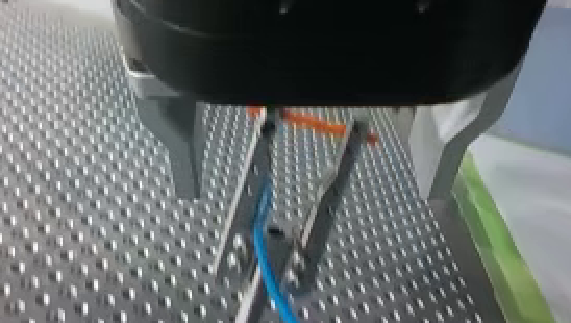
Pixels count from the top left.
**Depth reading at the spot at pixel (361,255)?**
Around 0.453 m

**The forked clip at (330,199) closer than 0.11 m to the lens? (yes/no)**
No

**So how far away from us is the spot at pixel (34,226) in this picture?**
Around 0.372 m

